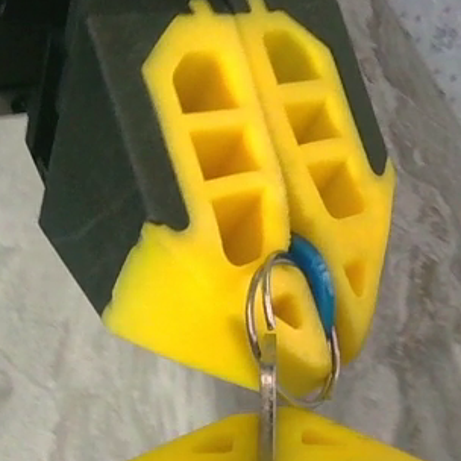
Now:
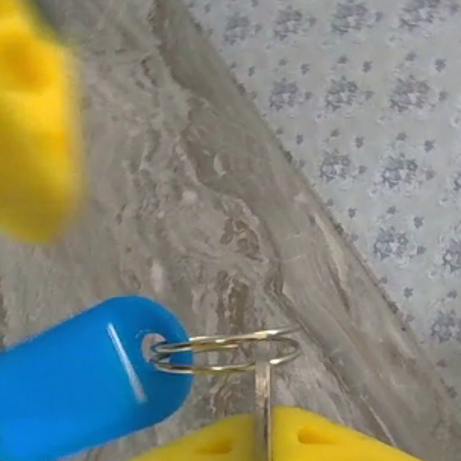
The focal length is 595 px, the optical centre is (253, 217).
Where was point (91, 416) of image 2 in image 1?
moved
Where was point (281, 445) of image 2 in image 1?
on the gripper
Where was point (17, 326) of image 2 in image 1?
hidden
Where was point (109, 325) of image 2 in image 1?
moved
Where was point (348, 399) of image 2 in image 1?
out of view
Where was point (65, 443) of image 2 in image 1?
moved
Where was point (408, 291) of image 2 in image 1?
out of view
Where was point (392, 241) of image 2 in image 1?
out of view
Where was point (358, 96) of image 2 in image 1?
out of view
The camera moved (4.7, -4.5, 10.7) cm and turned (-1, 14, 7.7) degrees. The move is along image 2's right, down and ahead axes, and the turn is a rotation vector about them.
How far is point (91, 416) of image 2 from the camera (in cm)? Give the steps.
Match in image 1: it moved, so can't triangulate
Estimated depth ≈ 9.5 cm
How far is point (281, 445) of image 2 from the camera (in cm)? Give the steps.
Match in image 1: it moves with the camera, so can't triangulate
Estimated depth ≈ 7.8 cm
